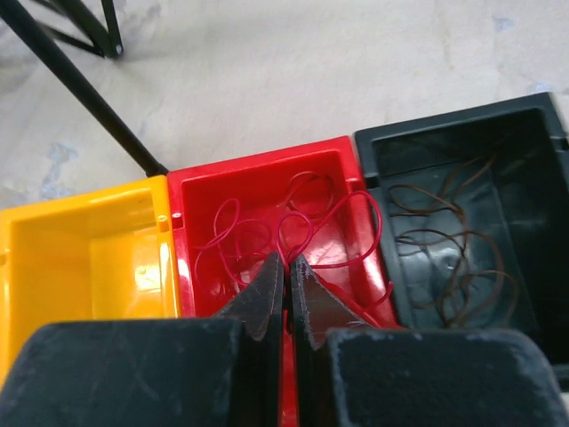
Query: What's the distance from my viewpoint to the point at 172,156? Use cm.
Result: 31.3 centimetres
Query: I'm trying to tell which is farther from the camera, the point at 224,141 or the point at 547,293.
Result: The point at 224,141
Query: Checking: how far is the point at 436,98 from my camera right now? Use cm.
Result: 29.5 centimetres
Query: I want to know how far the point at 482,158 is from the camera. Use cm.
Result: 25.8 centimetres
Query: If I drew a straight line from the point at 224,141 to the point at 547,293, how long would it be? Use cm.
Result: 27.0 centimetres
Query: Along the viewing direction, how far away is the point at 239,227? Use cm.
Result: 27.8 centimetres
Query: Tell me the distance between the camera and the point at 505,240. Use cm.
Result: 26.1 centimetres
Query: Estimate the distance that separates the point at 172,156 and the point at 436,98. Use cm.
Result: 23.5 centimetres
